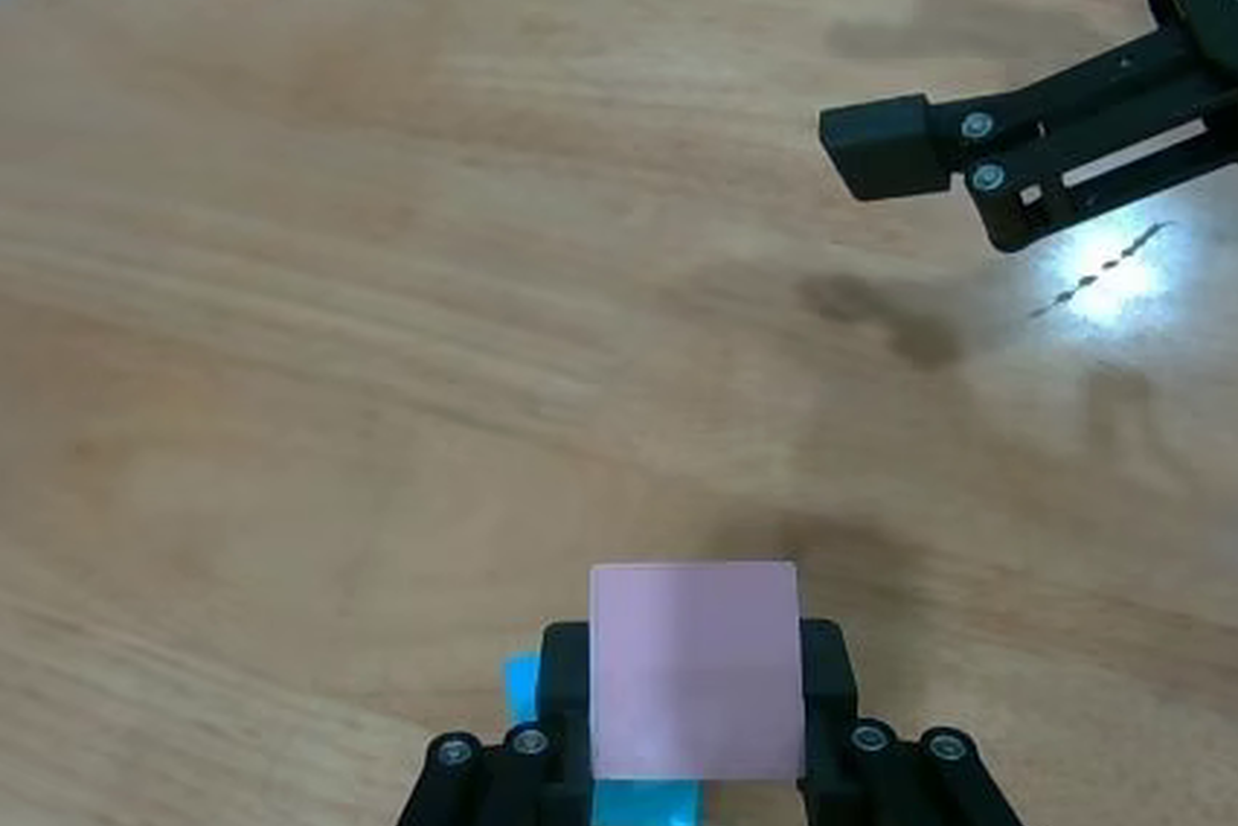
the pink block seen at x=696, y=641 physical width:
3.0cm
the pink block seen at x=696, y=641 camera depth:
16.4cm
